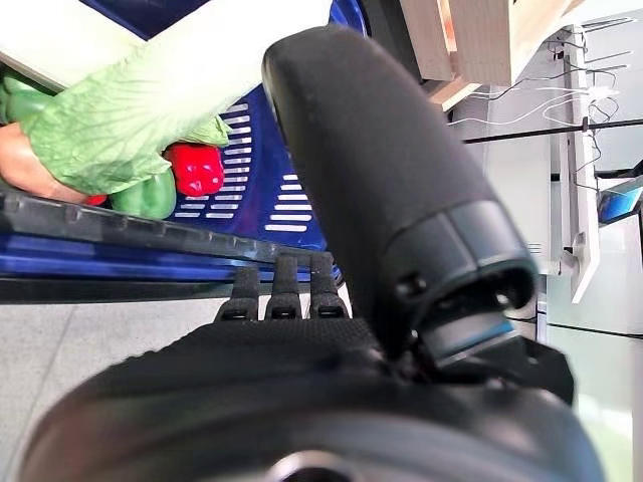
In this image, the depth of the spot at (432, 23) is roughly 29.2 cm.
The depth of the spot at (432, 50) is 32.2 cm.
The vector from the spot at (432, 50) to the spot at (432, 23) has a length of 3.3 cm.
